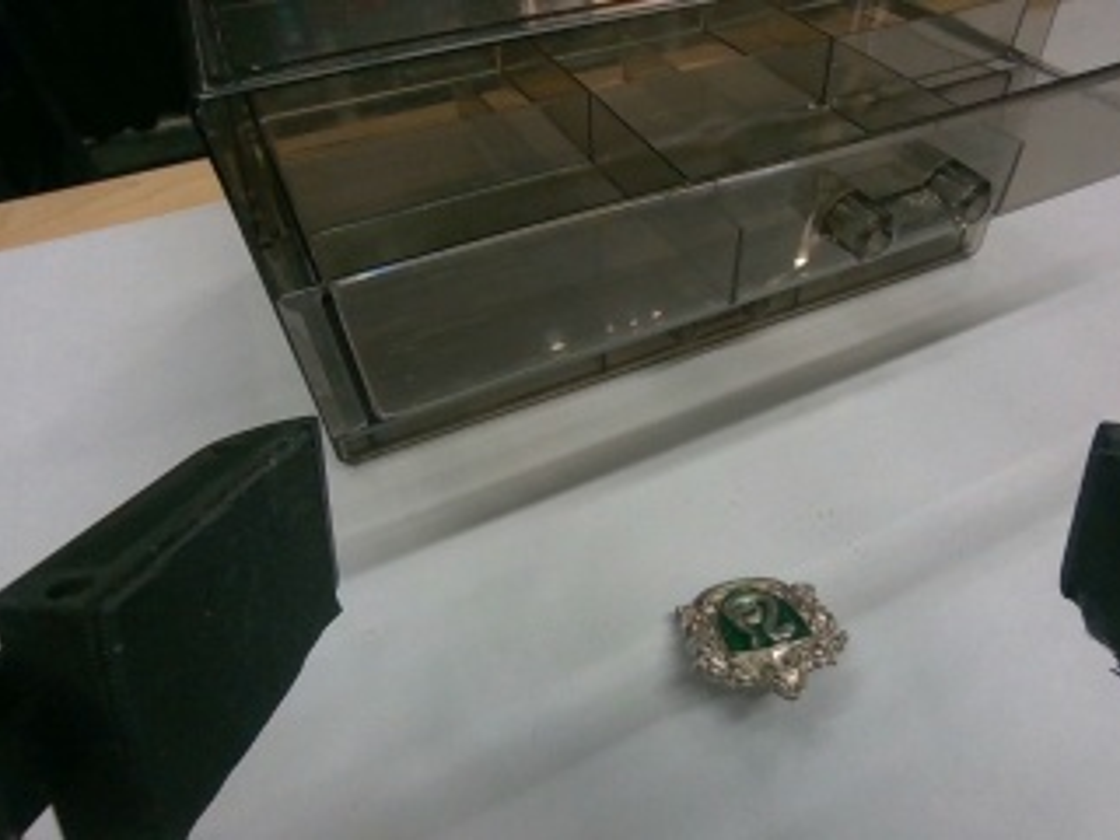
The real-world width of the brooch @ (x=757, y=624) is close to 36mm.
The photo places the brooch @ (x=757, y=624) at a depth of 169mm.
